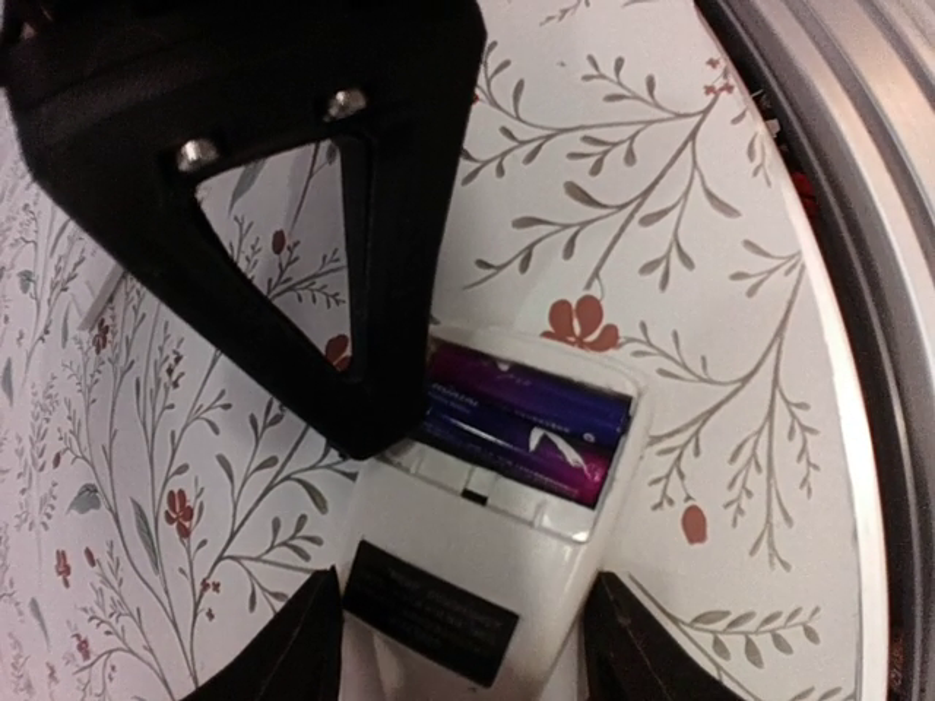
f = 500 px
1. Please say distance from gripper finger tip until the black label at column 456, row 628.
0.9 cm away.
